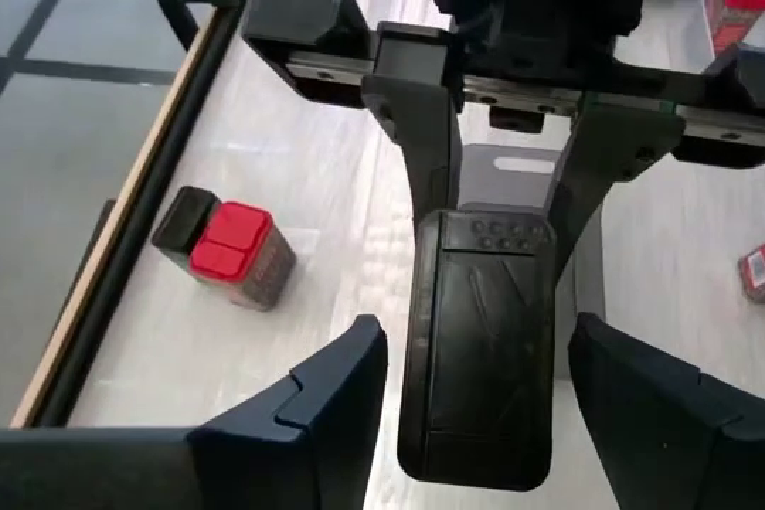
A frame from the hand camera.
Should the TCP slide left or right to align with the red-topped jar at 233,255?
Left

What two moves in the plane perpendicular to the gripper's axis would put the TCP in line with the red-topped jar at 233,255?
Left: 6.6 in, then down: 2.5 in

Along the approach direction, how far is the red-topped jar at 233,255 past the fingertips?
Roughly 9.3 in

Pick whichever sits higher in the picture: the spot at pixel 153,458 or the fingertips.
The fingertips

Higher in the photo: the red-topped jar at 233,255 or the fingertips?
The red-topped jar at 233,255

